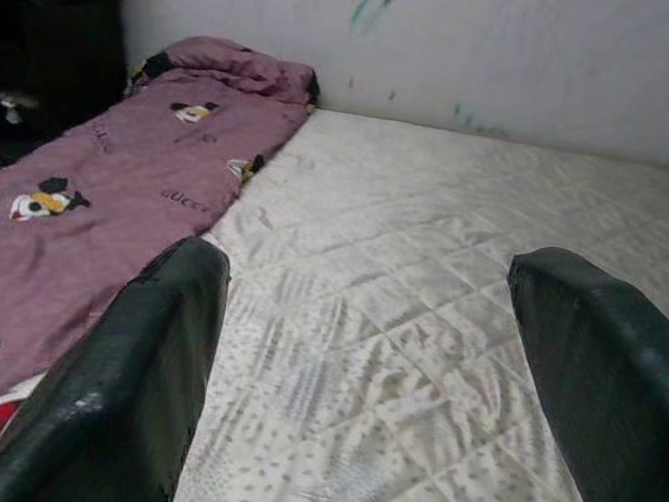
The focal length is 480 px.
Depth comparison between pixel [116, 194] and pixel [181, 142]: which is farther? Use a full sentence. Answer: Between pixel [116, 194] and pixel [181, 142], the one lying at greater depth is pixel [181, 142].
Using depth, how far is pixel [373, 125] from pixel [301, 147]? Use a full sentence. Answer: A straight line from pixel [373, 125] to pixel [301, 147] would be 274 mm long.
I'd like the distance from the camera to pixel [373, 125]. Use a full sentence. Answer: From the look of it, pixel [373, 125] is 1285 mm from the camera.
